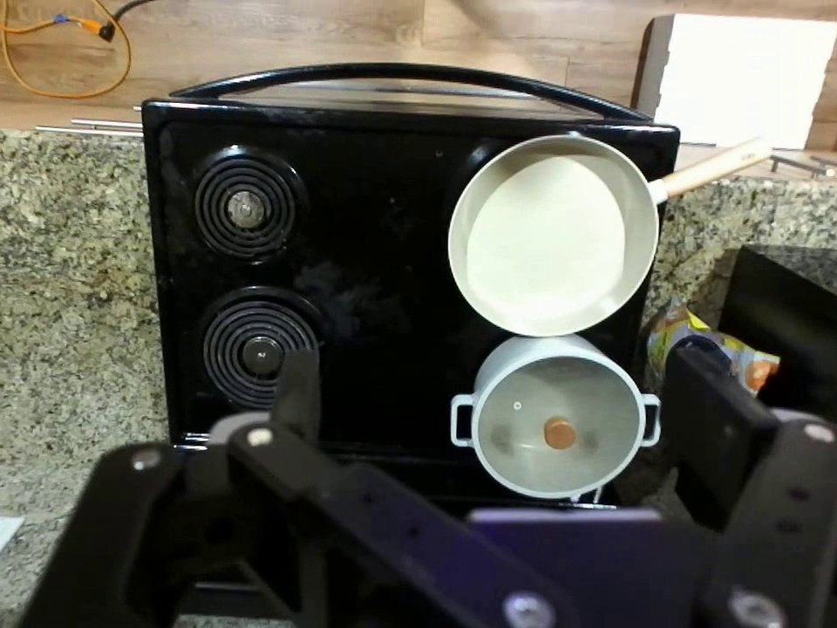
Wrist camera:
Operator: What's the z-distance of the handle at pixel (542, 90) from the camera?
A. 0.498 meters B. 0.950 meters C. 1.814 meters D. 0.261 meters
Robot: B
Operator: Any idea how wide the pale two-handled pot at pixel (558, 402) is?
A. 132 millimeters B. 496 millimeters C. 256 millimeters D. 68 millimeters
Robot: C
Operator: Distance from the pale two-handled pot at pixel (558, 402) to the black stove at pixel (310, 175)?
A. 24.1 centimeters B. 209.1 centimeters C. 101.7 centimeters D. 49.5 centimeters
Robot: D
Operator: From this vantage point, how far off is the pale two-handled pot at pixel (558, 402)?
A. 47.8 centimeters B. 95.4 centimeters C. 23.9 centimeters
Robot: B
